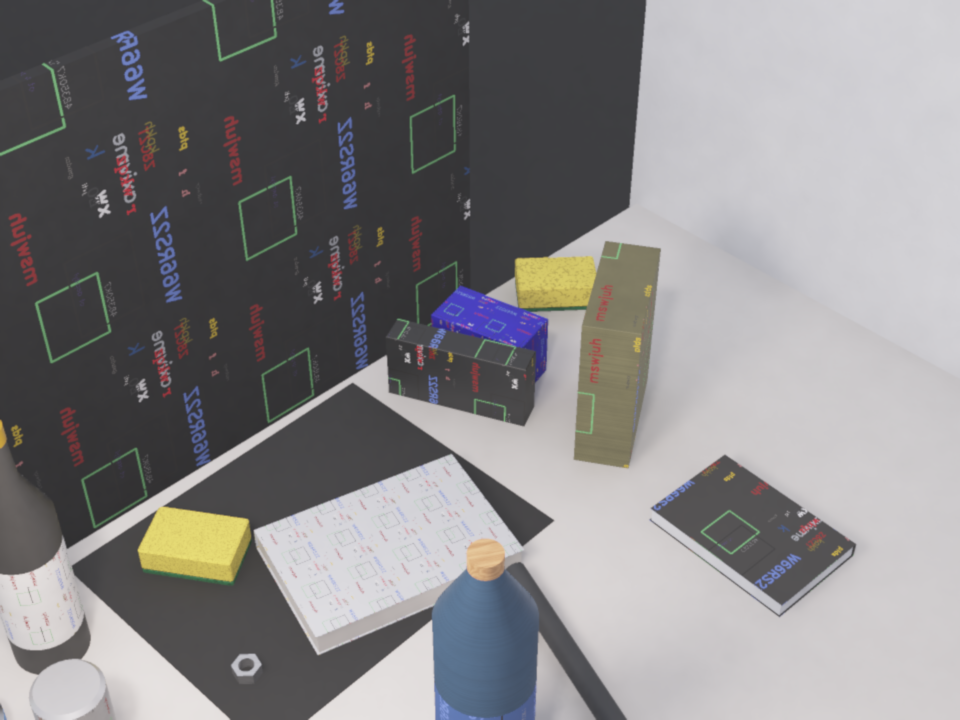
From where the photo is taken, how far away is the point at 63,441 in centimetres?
195.7

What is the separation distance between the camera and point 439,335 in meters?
1.663

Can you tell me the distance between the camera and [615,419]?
5.177ft

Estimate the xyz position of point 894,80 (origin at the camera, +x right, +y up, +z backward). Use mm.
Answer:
(466, 314, -1607)

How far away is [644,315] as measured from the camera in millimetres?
1515

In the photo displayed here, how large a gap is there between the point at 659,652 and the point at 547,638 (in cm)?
11.4

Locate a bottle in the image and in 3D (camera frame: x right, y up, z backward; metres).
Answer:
[485, 642], at (0.004, -0.224, -1.133)

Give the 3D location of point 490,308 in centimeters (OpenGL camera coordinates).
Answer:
(1.3, 6.2, -171.1)

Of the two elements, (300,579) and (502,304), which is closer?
(300,579)

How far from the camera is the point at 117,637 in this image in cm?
144.4

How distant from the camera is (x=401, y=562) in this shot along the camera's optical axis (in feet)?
4.854

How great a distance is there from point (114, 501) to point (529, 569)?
821 millimetres

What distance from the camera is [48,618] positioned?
4.460 feet

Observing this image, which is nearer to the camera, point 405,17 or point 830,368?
point 830,368

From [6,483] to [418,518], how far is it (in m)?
0.442

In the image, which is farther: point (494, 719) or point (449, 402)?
point (449, 402)

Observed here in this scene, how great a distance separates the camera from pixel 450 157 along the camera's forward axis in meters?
2.258

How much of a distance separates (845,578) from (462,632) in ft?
1.773

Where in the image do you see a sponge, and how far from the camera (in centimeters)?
(554, 283), 181.9 centimeters
